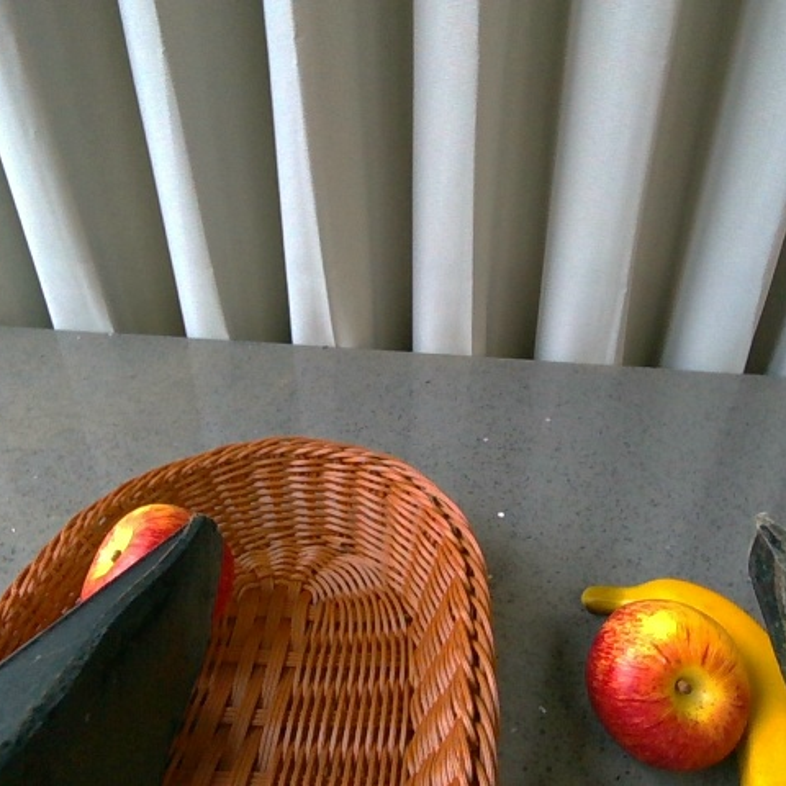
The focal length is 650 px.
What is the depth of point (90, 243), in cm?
66.6
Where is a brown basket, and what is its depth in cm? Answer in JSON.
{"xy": [349, 667], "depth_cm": 34.5}
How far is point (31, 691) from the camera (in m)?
0.063
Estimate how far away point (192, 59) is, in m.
0.556
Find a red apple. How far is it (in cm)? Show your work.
Pixel: (670, 695)
Opposite edges: (588, 686), (749, 686)
Span in pixels = 749 − 588 = 161 px
Real span ≈ 7.2 cm
Distance from the camera = focal length × real span ÷ span in pixels = 650 × 7.2 ÷ 161 = 29.1 cm
